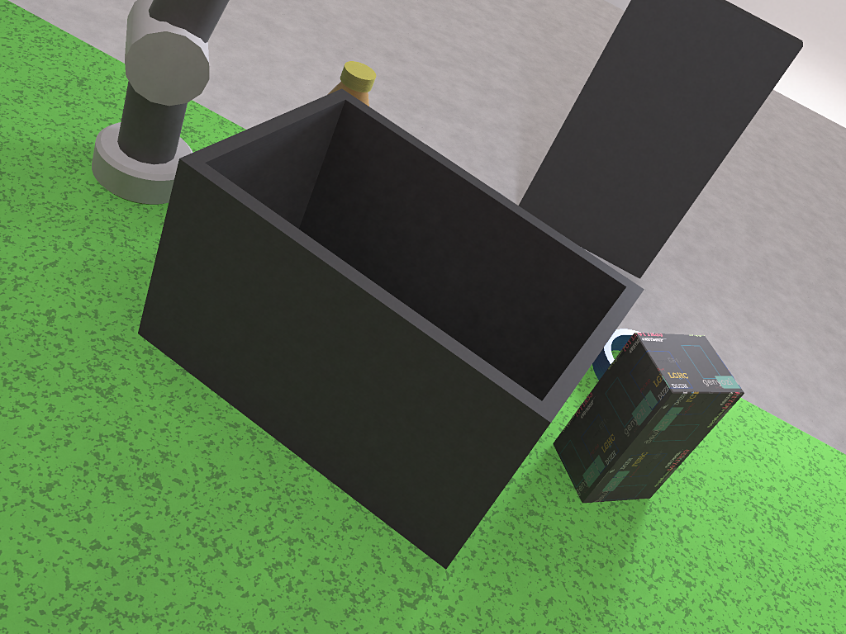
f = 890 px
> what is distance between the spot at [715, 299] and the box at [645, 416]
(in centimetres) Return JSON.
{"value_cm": 246}
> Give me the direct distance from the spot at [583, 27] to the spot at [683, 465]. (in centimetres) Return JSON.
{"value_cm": 404}
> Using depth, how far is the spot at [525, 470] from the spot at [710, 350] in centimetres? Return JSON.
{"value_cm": 18}
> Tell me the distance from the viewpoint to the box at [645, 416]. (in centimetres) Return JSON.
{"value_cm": 68}
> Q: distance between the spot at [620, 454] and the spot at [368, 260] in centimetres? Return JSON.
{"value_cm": 28}
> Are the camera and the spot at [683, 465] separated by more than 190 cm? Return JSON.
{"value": false}
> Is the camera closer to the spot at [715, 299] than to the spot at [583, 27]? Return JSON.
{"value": true}
